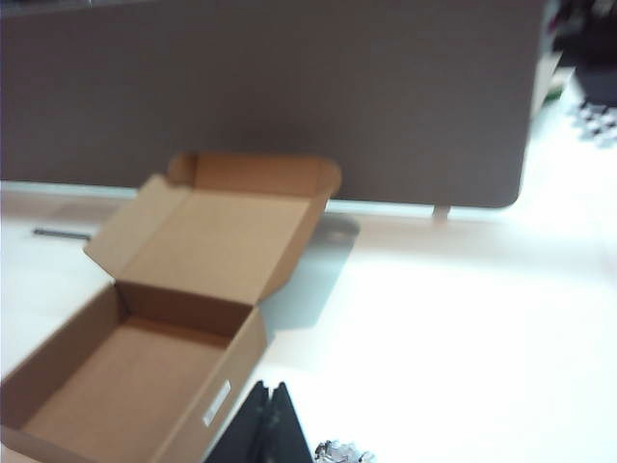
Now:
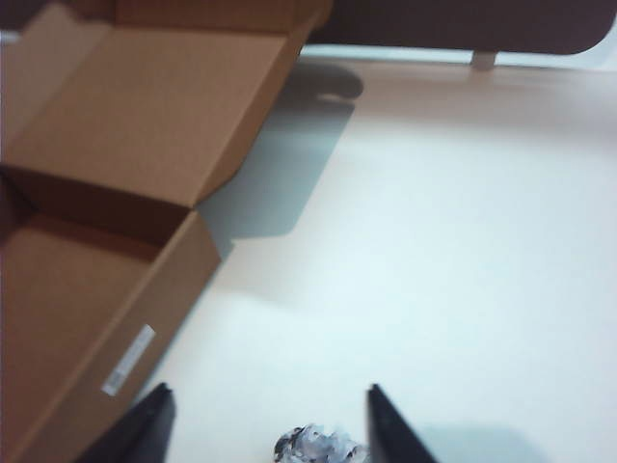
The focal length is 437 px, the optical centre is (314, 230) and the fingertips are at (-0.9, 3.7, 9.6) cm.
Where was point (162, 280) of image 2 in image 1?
[238, 350]
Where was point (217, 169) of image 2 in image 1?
[270, 281]
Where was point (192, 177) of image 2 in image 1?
[253, 286]
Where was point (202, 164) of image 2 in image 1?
[260, 278]
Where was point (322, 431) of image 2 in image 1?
[343, 442]
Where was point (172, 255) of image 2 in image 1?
[244, 334]
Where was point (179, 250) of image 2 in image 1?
[248, 331]
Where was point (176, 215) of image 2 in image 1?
[241, 313]
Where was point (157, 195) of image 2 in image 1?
[231, 298]
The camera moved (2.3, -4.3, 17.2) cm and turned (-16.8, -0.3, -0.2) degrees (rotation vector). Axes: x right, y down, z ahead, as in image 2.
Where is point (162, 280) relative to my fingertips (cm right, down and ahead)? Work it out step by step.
Same point in image 1: (238, 350)
Lens distortion: small
Without the rotation = (238, 350) rotated by (16.8, 0.3, 0.2) degrees = (243, 219)
Disparity in x = 243 - 162 = 81 px
Pixels from centre = 243 - 314 = -71 px
Depth = (focal length × move right - pixels from centre × move ahead) / disparity = (437 × 2.3 - (-71) × 17.2) / 81 = (1005.1 - (-1221.2)) / 81 = 2226.3 / 81 = 27.5 cm
Right of the camera = (x - centre x) × depth / focal length = (162 - 314) × 27.5 / 437 = -9.6 cm
Down from the camera = (y - centre y) × depth / focal length = (280 - 230) × 27.5 / 437 = 3.1 cm
From the fingertips = (right, down, depth) - fingertips = (-9.6, 3.1, 27.5) - (-0.9, 3.7, 9.6) = (-8.7, -0.6, 17.9) cm
Would closing now pinch that exact spot? no
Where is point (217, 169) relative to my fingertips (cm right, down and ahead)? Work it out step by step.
Same point in image 1: (270, 281)
Lens distortion: small
Without the rotation = (270, 281) rotated by (16.8, 0.3, 0.2) degrees = (272, 152)
Disparity in x = 272 - 217 = 55 px
Pixels from centre = 272 - 314 = -42 px
Depth = (focal length × move right - pixels from centre × move ahead) / disparity = (437 × 2.3 - (-42) × 17.2) / 55 = (1005.1 - (-722.4)) / 55 = 1727.5 / 55 = 31.4 cm
Right of the camera = (x - centre x) × depth / focal length = (217 - 314) × 31.4 / 437 = -7.0 cm
Down from the camera = (y - centre y) × depth / focal length = (169 - 230) × 31.4 / 437 = -4.4 cm
From the fingertips = (right, down, depth) - fingertips = (-7.0, -4.4, 31.4) - (-0.9, 3.7, 9.6) = (-6.1, -8.1, 21.8) cm
Would closing now pinch that exact spot? no
